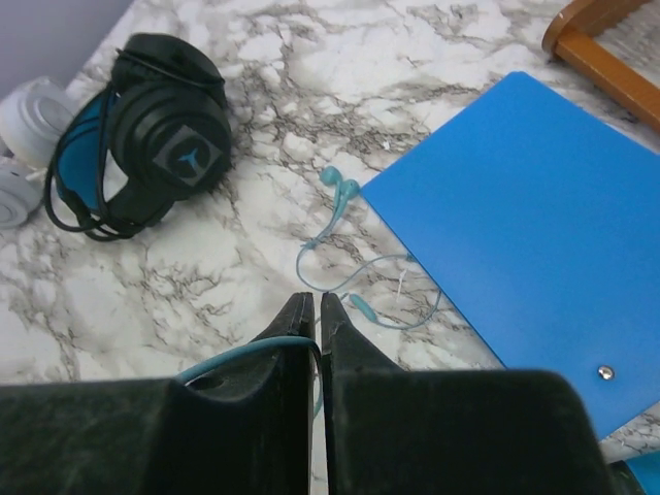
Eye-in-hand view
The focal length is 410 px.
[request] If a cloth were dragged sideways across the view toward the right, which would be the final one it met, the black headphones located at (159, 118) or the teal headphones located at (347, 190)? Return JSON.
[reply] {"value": "the teal headphones"}
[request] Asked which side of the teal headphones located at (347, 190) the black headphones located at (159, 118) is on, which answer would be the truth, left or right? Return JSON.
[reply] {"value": "left"}
